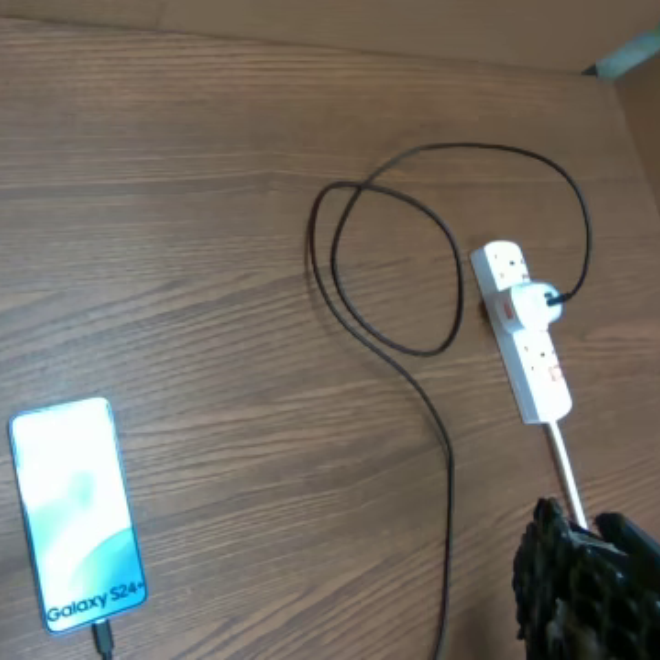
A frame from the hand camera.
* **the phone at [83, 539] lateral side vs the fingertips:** Left
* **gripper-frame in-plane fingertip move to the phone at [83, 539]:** Left 11.9 cm and down 25.9 cm
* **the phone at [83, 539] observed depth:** 43.8 cm
